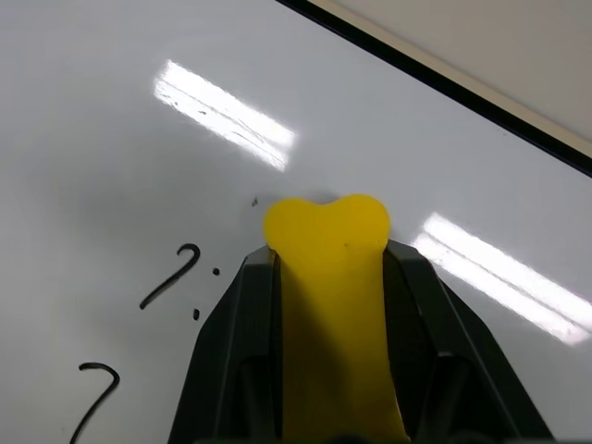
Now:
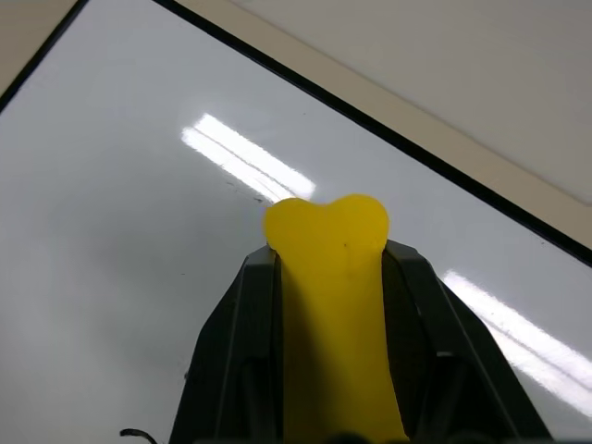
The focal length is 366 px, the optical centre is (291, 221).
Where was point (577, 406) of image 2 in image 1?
[494, 294]
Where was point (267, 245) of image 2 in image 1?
on the gripper
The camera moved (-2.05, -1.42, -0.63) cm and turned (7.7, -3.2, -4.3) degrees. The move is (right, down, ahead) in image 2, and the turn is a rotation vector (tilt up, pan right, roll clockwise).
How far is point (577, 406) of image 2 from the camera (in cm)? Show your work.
Match in image 1: (494, 294)
Lens distortion: small
Without the rotation = (494, 294) rotated by (-7.7, 3.2, 4.3) degrees = (522, 368)
Shift in x = 522 - 577 = -55 px
Pixels from centre = 522 - 291 = 231 px
Depth = (focal length · move right - pixels from centre · move ahead) / shift = (366 · (-2.05) - 231 · (-0.63)) / (-55) = (-750.3 - (-145.53)) / (-55) = -604.77 / (-55) = 11.0 cm
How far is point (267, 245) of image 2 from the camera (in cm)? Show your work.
Match in image 1: it moves with the camera, so can't triangulate
Depth by eye ≈ 9.6 cm
